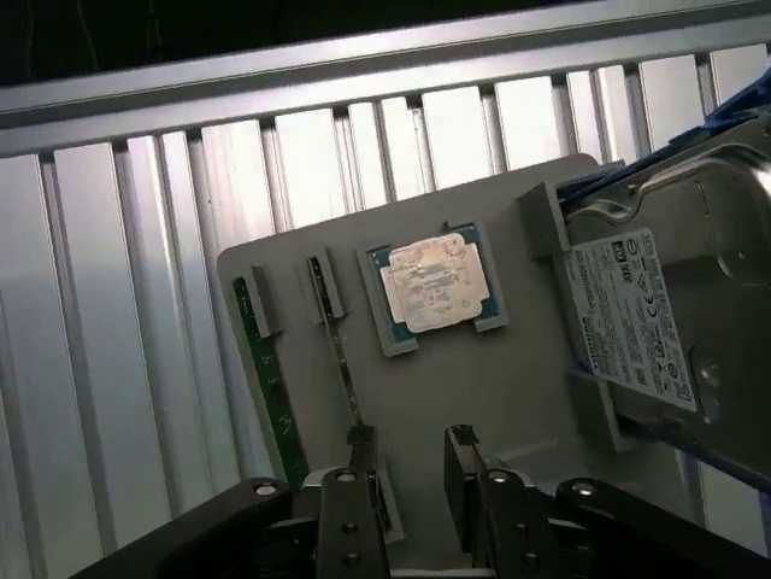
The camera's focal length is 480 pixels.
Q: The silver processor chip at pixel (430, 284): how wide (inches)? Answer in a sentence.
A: The silver processor chip at pixel (430, 284) has a width of 1.9 inches.
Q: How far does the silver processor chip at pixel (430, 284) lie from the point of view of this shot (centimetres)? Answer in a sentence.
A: Seen from the camera, the silver processor chip at pixel (430, 284) lies at a depth of 23.3 centimetres.
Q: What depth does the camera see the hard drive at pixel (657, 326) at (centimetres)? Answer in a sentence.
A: From where the picture was taken, the hard drive at pixel (657, 326) is about 16.1 centimetres away.
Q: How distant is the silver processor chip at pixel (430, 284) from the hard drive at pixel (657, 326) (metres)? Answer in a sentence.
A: As the crow flies, the hard drive at pixel (657, 326) to the silver processor chip at pixel (430, 284) is 0.102 metres.
